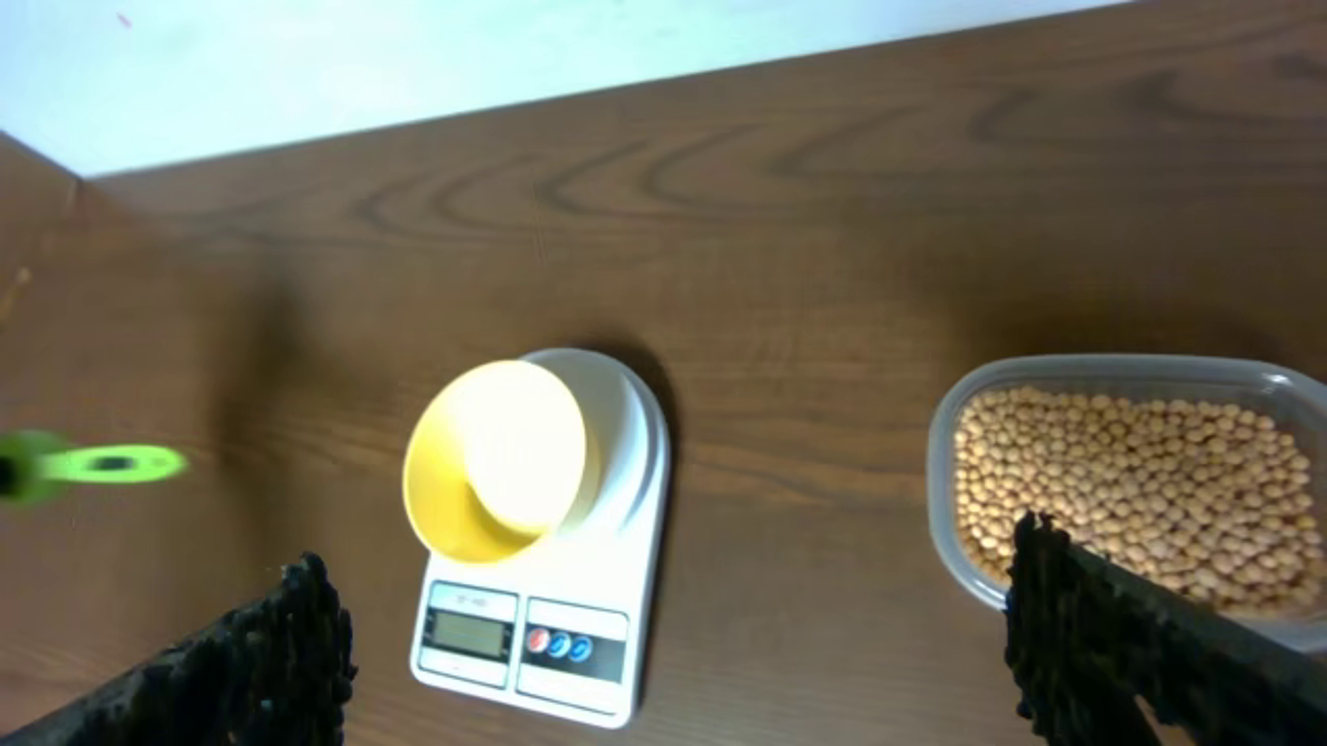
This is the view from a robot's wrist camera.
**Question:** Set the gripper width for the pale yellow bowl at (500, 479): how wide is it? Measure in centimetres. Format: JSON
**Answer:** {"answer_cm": 11}

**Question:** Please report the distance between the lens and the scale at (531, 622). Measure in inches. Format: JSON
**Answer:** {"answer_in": 16}

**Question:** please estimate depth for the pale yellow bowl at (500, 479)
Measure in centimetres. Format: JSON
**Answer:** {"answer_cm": 42}

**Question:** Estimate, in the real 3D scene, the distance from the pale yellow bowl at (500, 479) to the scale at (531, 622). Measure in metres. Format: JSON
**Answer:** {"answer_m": 0.09}

